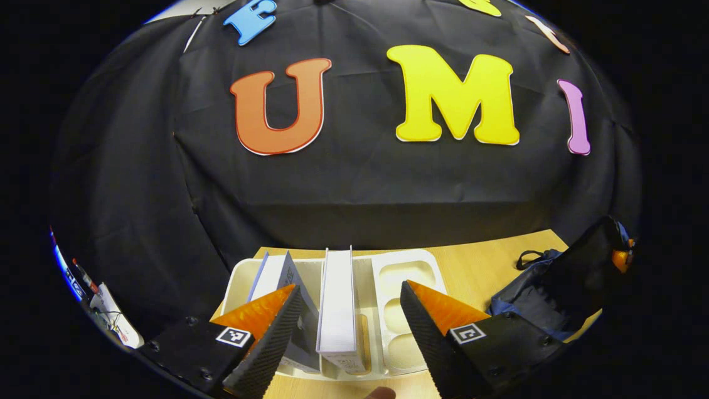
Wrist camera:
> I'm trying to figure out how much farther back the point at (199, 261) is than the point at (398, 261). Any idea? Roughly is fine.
28 cm
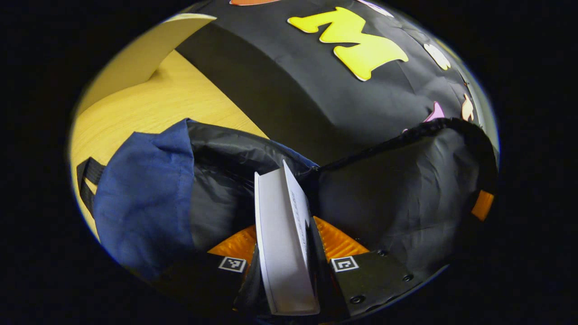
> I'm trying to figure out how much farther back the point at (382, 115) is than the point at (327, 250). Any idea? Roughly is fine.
24 cm
